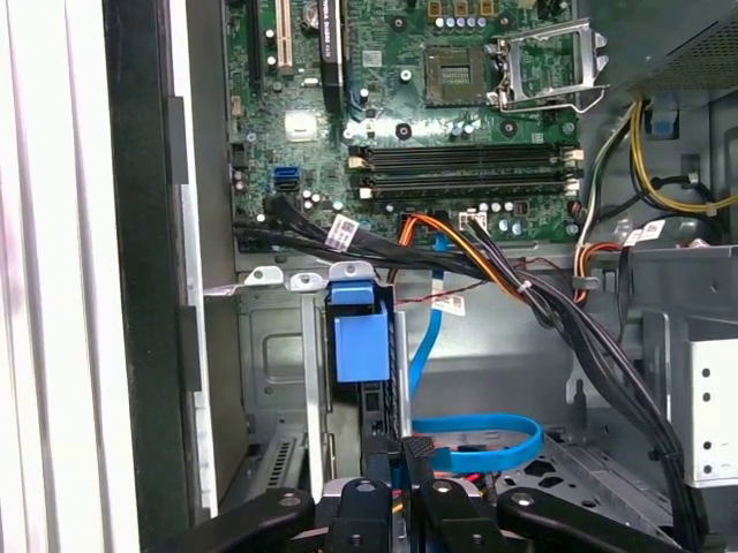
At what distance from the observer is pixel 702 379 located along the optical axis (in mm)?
185

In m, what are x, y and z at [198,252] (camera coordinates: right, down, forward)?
(-0.062, -0.011, 0.170)

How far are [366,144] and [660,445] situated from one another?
0.248 metres

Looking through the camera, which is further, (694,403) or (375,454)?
(694,403)

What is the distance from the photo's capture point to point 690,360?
0.610ft

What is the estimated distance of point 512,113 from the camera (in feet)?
1.070

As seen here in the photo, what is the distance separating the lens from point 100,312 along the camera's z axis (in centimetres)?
33.6

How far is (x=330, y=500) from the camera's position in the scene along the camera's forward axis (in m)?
0.115

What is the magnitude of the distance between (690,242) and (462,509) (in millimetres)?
290

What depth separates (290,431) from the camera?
1.106 ft

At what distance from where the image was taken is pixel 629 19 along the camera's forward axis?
27.8 centimetres

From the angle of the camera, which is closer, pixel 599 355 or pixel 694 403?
pixel 694 403

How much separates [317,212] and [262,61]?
0.363 feet

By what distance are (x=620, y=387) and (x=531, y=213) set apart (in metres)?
0.145

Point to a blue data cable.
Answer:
(484,462)

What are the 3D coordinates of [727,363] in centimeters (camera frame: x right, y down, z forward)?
(14.8, 3.4, 18.6)

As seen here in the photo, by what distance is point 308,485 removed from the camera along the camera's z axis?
10.54 inches

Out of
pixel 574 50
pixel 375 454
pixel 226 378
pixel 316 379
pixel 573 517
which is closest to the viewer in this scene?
pixel 573 517
